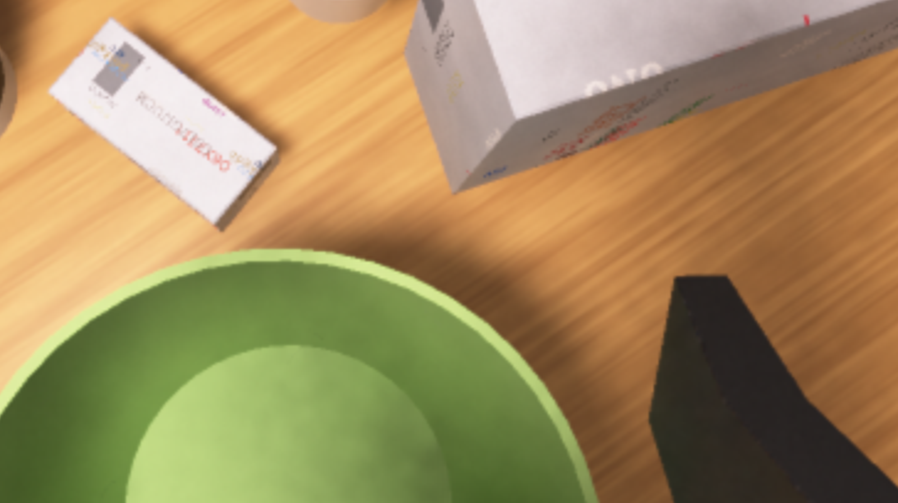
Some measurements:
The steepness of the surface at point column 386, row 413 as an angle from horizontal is 0°.
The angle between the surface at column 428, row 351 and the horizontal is 79°.
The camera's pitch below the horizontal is 81°.
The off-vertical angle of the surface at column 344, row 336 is 19°.
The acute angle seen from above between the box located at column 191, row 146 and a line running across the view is 38°.
